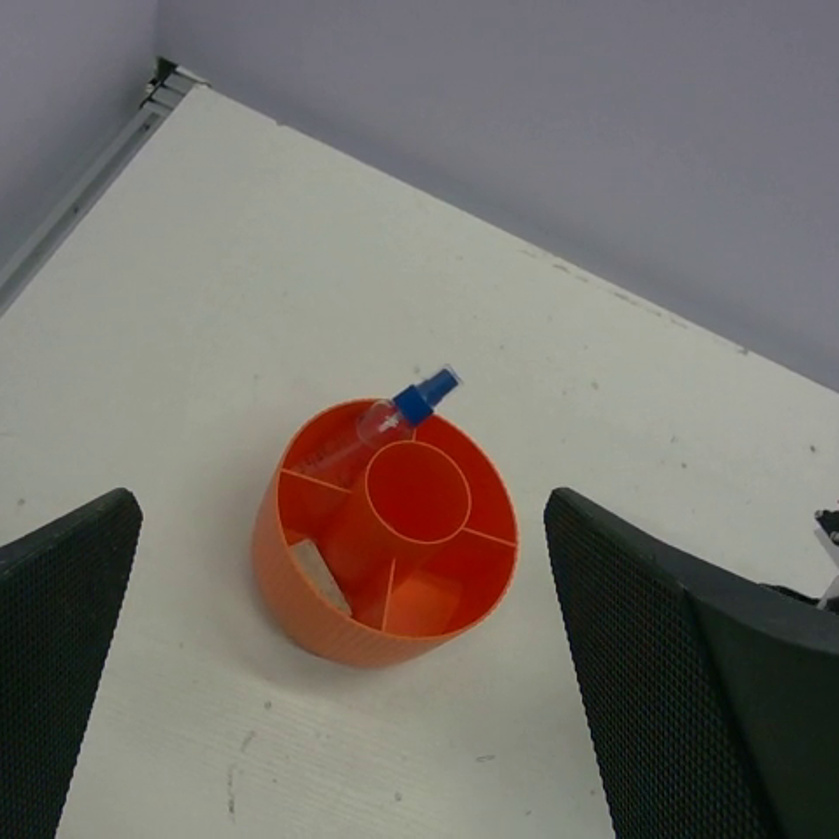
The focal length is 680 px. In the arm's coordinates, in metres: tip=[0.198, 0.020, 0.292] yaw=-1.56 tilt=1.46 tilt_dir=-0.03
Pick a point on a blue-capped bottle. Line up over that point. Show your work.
Blue-capped bottle: at (338, 462)
Where the gripper would land: (185, 756)
Gap right in the picture ≈ 0.061 m
Gap up in the picture ≈ 0.153 m
Picture right, in the arm's axes = (cos(yaw), sin(yaw)) = (cos(-1.56), sin(-1.56)) = (0.011, -1.000)
Picture up, in the arm's axes = (-sin(yaw), cos(yaw)) = (1.000, 0.011)
Move = gap right × picture right + gap up × picture up = 0.061 × (0.011, -1.000) + 0.153 × (1.000, 0.011) = (0.154, -0.059) m
New position = tip + move = (0.198, 0.020) + (0.154, -0.059) = (0.352, -0.039) m
Length of the move = √(0.154² + (-0.059)²) = 0.165 m
Lined up already (within 0.02 m)? 0.165 ≥ 0.02, so no
